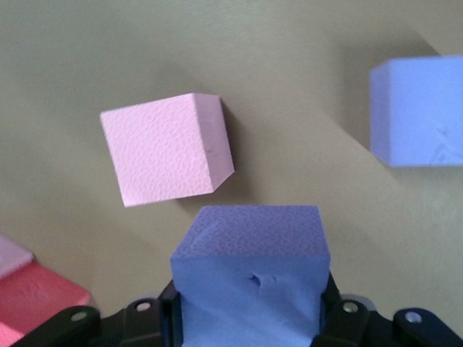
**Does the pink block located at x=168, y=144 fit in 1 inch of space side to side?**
No

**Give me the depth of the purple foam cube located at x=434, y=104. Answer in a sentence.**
From where the picture was taken, the purple foam cube located at x=434, y=104 is about 7 inches away.

